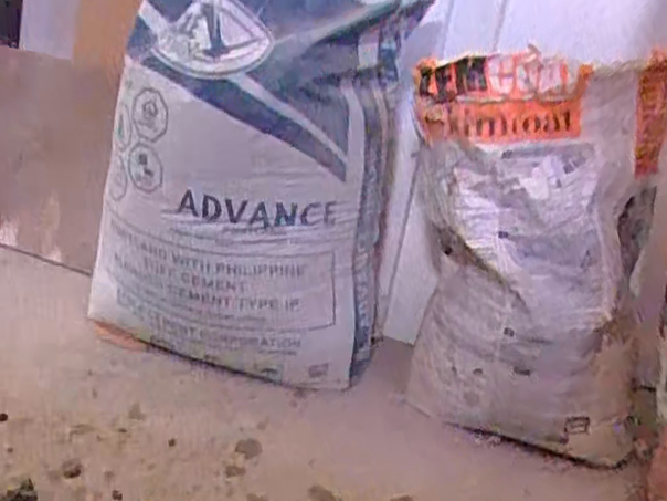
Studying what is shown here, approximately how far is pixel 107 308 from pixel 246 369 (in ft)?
0.641

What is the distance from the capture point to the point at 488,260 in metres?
0.797

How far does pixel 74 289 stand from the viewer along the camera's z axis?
1150 mm

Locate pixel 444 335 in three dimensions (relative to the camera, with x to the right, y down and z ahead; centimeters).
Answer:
(12.3, 9.4, 85.6)

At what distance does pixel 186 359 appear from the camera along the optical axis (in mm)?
910

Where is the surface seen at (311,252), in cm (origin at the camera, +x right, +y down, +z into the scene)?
(-2.4, 0.2, 85.0)

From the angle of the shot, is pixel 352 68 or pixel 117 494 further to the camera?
pixel 352 68

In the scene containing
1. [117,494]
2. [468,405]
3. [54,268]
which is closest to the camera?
[117,494]

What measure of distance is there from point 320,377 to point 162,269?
0.224 metres

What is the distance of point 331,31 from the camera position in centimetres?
77.0

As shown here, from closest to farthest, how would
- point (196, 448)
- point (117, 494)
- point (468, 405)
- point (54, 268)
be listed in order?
point (117, 494) → point (196, 448) → point (468, 405) → point (54, 268)

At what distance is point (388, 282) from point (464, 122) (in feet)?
0.961

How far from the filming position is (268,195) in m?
0.808

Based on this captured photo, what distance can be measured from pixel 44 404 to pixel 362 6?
557 mm

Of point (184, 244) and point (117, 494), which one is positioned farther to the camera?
point (184, 244)

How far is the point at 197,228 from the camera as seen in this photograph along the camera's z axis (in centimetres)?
83.3

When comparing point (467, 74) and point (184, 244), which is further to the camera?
point (184, 244)

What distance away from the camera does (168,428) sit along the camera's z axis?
0.796 metres

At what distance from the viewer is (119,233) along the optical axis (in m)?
0.882

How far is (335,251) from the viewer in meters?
0.866

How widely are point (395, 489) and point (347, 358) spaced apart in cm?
19.0

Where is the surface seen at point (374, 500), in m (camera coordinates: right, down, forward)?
(0.040, 0.243, 0.748)

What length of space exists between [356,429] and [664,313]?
1.133 ft
